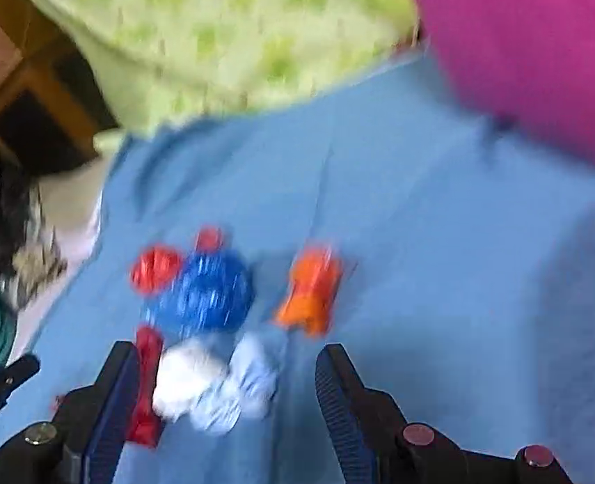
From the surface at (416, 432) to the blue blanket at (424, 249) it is 28.8cm.
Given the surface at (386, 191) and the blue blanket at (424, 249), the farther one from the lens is the surface at (386, 191).
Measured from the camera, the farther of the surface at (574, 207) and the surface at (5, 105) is the surface at (5, 105).
